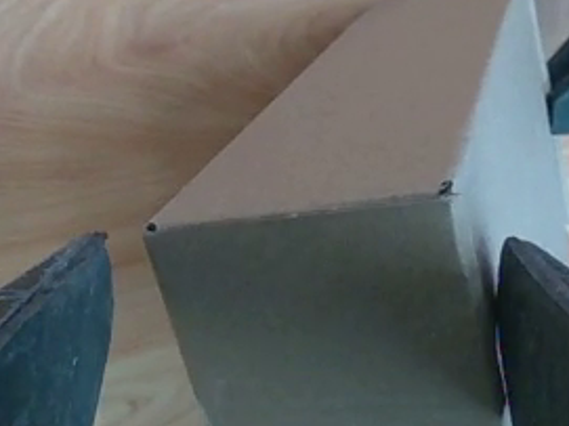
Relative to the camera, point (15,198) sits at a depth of 213mm.
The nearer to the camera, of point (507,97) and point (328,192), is point (328,192).
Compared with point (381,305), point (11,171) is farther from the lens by 74mm.
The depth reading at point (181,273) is 144mm.
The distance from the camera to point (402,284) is 136mm.
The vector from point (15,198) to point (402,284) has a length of 112mm.
